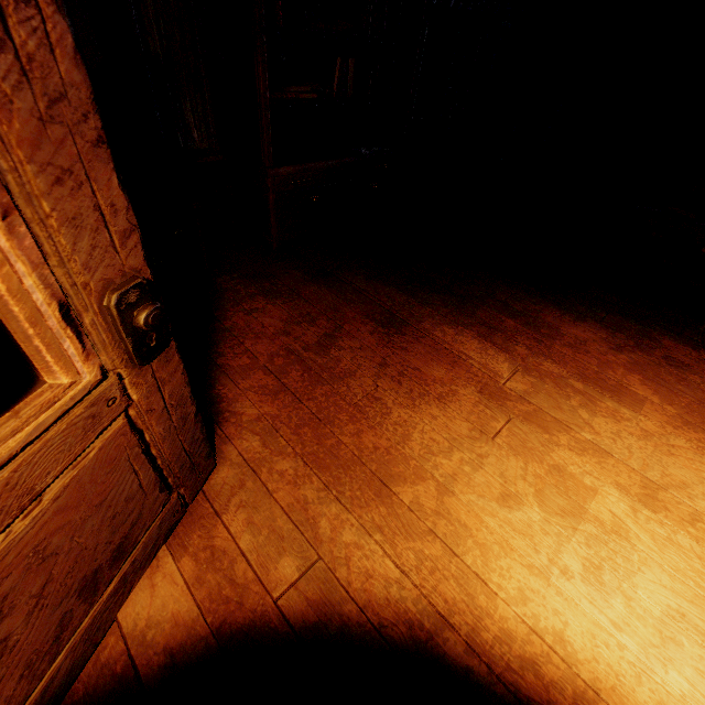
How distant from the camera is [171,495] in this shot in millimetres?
1582

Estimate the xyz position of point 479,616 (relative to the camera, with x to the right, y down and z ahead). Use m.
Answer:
(0.55, 1.13, 1.51)

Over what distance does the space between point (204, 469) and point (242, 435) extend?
316 millimetres

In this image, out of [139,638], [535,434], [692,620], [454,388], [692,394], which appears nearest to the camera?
[139,638]

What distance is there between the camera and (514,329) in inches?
121

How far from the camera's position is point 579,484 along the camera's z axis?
6.63 feet

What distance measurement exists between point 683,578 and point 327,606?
5.61 ft

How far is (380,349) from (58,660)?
7.29ft

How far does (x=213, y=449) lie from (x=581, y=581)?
6.41ft

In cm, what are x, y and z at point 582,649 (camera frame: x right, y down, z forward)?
(95, 123, 146)

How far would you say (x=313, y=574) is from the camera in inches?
62.0

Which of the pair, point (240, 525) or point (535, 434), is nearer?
point (240, 525)

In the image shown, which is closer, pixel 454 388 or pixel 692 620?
pixel 692 620

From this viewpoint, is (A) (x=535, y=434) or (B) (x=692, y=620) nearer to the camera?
(B) (x=692, y=620)

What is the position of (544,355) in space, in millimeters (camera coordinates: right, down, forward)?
(1556, 22, 2854)

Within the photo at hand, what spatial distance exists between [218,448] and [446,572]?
1.33 meters

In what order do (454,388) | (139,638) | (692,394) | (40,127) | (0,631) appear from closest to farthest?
(40,127), (0,631), (139,638), (454,388), (692,394)

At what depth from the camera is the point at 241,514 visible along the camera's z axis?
174 centimetres

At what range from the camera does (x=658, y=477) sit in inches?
82.7

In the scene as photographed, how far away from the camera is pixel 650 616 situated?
157 centimetres

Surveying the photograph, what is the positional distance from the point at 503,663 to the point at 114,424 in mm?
1725

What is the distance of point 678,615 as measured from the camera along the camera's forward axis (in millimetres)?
1581

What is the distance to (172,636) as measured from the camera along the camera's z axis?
1371 millimetres
